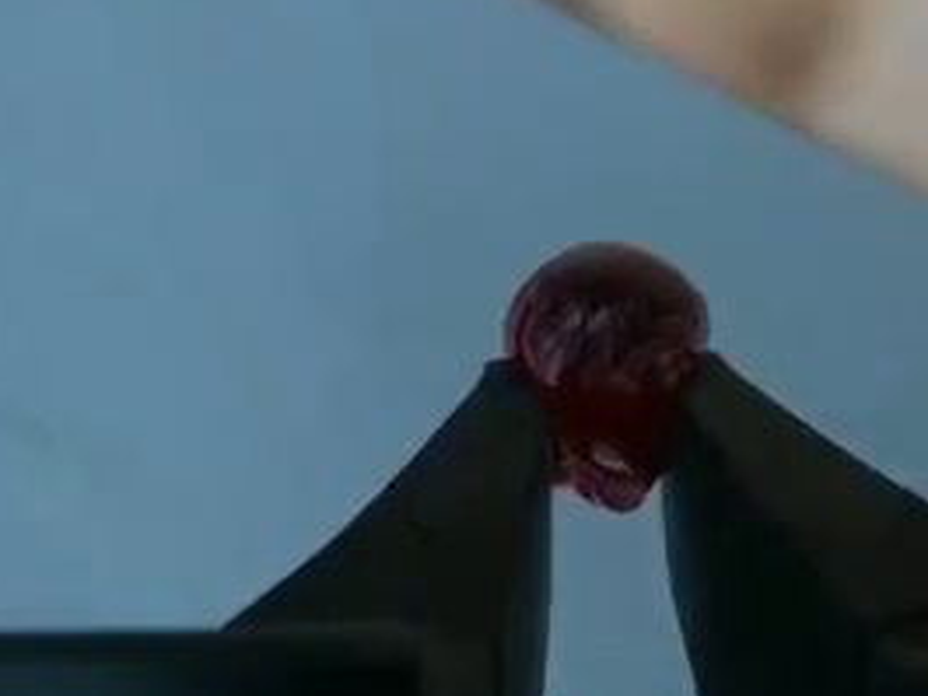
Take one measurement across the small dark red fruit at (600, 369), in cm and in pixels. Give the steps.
True size ≈ 1.7 cm
Endpoints: (506, 336), (678, 398)
Apparent size = sqrt((678 - 506)^2 + (398 - 336)^2) = 183 px
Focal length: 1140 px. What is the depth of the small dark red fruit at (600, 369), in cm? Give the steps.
Distance = focal length * true size / apparent size = 1140 * 1.7 / 183 = 10.6 cm
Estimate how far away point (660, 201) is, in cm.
20.9
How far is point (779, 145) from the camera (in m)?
0.204
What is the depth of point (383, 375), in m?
0.223
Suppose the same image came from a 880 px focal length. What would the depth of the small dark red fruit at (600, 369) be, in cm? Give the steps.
Distance = focal length * true size / apparent size = 880 * 1.7 / 183 = 8.2 cm
